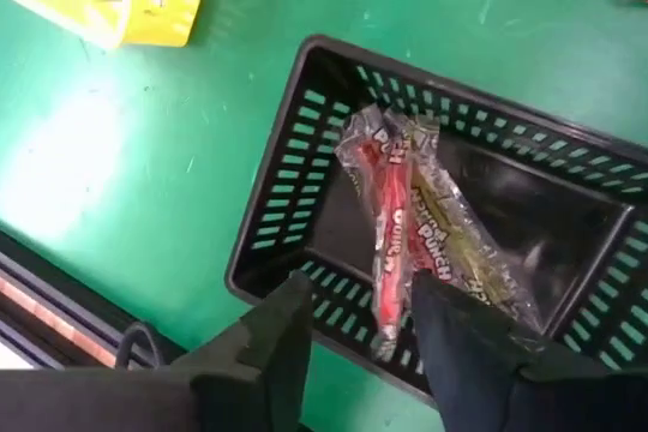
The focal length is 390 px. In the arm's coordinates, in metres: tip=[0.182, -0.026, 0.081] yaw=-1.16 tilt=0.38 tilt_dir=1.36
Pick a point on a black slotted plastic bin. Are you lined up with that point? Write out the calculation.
Black slotted plastic bin: pixel (299, 180)
Spot straight below the gripper: (391, 253)
Error right in the image ≈ -0.043 m
Error up in the image ≈ 0.027 m
Image right, in the arm's axes = (cos(yaw), sin(yaw)) = (cos(-1.16), sin(-1.16)) = (0.399, -0.917)
Image up, in the arm's axes = (-sin(yaw), cos(yaw)) = (0.917, 0.399)
Move = error right × image right + error up × image up = -0.043 × (0.399, -0.917) + 0.027 × (0.917, 0.399) = (0.008, 0.050) m
New position = tip + move = (0.182, -0.026) + (0.008, 0.050) = (0.190, 0.024) m
Length of the move = √(0.008² + 0.050²) = 0.051 m
Lined up (within 0.02 m)? 0.051 ≥ 0.02, so no
